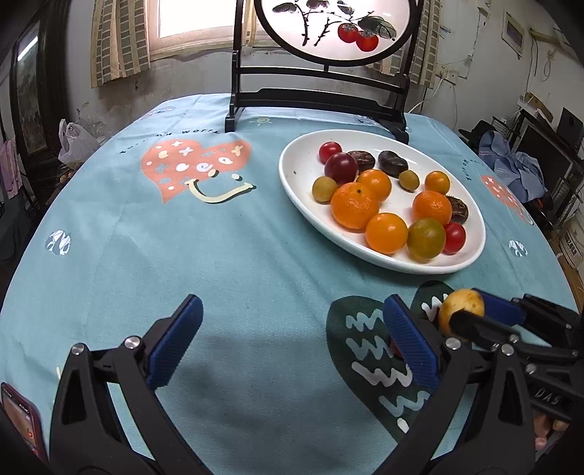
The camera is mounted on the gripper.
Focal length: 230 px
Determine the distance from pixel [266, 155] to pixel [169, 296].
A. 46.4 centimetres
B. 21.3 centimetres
B.
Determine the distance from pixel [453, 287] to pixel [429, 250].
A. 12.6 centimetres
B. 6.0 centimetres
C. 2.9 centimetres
B.
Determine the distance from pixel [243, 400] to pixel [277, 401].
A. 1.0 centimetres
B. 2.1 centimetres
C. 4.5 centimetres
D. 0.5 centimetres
B.
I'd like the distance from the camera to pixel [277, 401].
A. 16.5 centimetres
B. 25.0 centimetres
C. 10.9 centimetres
C.
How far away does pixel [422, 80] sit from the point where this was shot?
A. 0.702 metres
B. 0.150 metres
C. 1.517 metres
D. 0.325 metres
A.
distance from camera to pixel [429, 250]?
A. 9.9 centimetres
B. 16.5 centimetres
B.
